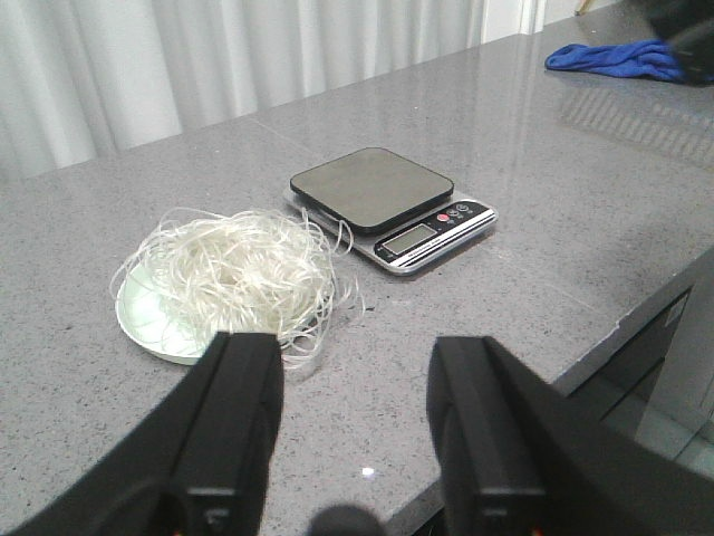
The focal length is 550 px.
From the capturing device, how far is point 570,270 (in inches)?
19.97

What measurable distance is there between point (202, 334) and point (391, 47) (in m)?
0.769

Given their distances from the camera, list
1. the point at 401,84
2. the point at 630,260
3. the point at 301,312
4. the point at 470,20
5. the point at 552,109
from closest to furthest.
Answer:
the point at 301,312 → the point at 630,260 → the point at 552,109 → the point at 401,84 → the point at 470,20

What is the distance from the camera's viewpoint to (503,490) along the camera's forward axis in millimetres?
77

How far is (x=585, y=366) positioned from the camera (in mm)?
428

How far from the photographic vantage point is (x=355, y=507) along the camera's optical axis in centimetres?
32.7

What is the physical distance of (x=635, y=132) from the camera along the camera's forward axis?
2.476 ft

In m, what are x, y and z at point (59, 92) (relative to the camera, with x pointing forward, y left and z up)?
(0.704, 0.381, 0.193)

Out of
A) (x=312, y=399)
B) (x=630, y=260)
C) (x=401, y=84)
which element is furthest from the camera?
(x=401, y=84)

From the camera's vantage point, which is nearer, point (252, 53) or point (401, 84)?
point (252, 53)

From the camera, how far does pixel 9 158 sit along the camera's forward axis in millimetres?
729

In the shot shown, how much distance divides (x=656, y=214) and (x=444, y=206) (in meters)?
0.225

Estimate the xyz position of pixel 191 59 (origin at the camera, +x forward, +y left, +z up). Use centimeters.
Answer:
(81.7, 24.7, 27.2)

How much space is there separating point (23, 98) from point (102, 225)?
22.9cm

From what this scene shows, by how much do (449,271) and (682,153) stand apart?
398 millimetres

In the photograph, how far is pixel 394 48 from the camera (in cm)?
103.6

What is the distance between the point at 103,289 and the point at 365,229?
0.825 ft

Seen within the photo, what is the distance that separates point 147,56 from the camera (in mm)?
748

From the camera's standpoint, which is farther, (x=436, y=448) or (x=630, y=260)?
(x=630, y=260)

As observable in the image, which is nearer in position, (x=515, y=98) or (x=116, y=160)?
(x=116, y=160)

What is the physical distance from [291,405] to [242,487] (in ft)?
1.075

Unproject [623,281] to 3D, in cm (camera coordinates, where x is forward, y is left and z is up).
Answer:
(49.1, -23.6, -3.4)

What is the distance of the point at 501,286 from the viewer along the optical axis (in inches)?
19.34
